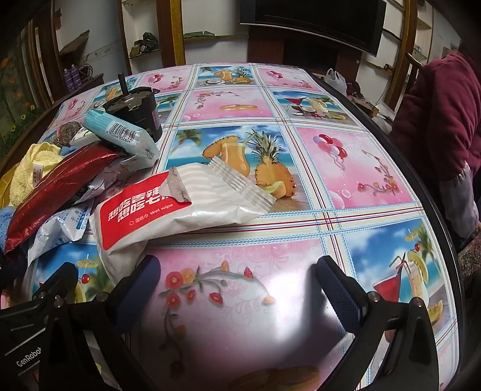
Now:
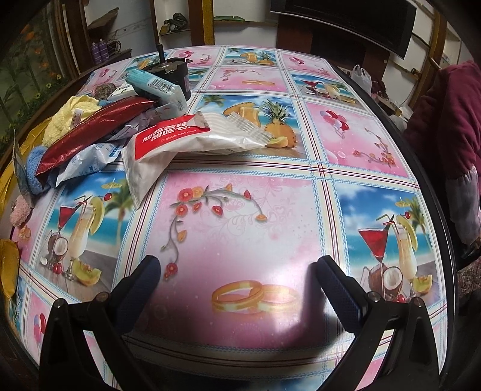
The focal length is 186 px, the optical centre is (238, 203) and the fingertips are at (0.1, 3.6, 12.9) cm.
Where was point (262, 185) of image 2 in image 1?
[265, 256]
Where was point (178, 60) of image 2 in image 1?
[144, 90]
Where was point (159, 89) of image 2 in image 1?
[121, 137]
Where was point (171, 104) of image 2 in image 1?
[137, 156]
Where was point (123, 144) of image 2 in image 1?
[90, 207]
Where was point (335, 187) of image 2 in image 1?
[346, 240]
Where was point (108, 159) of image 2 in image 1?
[76, 233]
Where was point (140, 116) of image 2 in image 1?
[104, 171]
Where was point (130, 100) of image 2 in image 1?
[92, 149]
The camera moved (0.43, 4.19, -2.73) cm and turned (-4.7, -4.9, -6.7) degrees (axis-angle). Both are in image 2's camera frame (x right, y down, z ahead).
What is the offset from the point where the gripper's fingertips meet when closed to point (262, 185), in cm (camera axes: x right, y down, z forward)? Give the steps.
Same point in image 1: (265, 256)
Lens distortion: small
Corrected for the turn = (265, 256) rotated by (4.7, 4.9, 6.7) degrees = (275, 244)
Shift in y = 244 - 185 = 59 px
Pixels from centre = 244 - 203 = 41 px
Depth = (focal length × move down - pixels from centre × move ahead) / shift = (186 × 4.19 - 41 × (-2.73)) / 59 = (779.34 - (-111.93)) / 59 = 891.27 / 59 = 15.1 cm
Right of the camera = (x - centre x) × depth / focal length = (262 - 238) × 15.1 / 186 = 1.9 cm
Down from the camera = (y - centre y) × depth / focal length = (185 - 203) × 15.1 / 186 = -1.5 cm
Offset = (right, down, depth) - fingertips = (1.9, -1.5, 15.1) - (0.1, 3.6, 12.9) = (1.8, -5.1, 2.2) cm
If I closed now, would that point be between the fingertips? no
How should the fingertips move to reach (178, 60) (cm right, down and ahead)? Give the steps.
Same point in image 1: (144, 90)
Lens distortion: too large to triangulate
Depth ≈ 19.2 cm
Right of the camera ≈ -8.4 cm
Down from the camera ≈ -20.1 cm
Offset = (right, down, depth) - fingertips = (-8.4, -20.1, 19.2) - (0.1, 3.6, 12.9) = (-8.5, -23.7, 6.3) cm
If I closed now, would that point be between the fingertips? no
